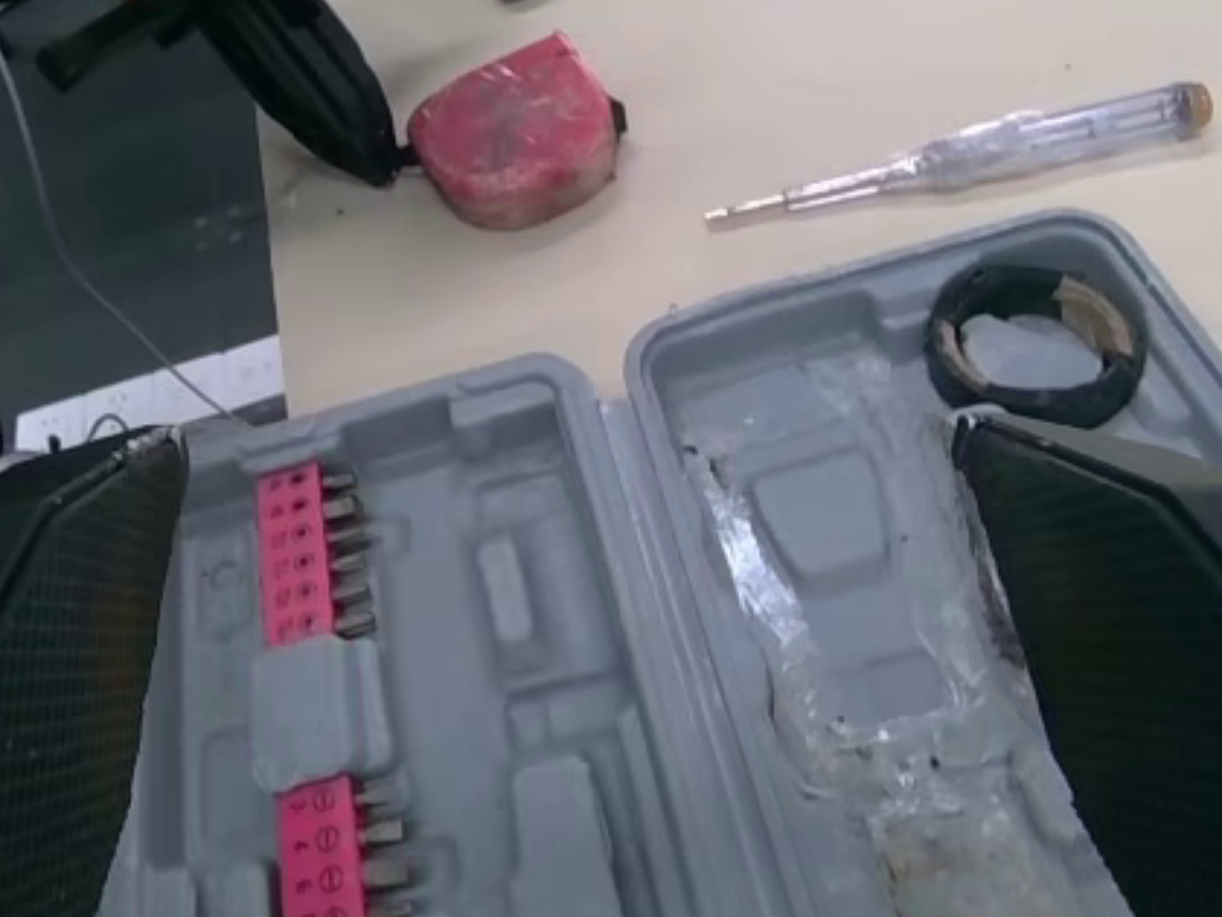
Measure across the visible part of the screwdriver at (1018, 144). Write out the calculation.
Actual size: about 13.4 cm
Endpoints: (704, 214), (1212, 101)
Size in pixels = sqrt((1212 - 704)^2 + (214 - 101)^2) = 520 px
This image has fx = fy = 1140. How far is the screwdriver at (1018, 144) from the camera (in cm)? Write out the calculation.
Depth = focal length * actual size / size in pixels = 1140 * 13.4 / 520 = 29.4 cm
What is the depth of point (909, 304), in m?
0.272
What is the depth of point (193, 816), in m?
0.242
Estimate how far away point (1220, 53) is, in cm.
31.8
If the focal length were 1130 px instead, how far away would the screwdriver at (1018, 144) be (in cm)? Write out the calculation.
Depth = focal length * actual size / size in pixels = 1130 * 13.4 / 520 = 29.1 cm
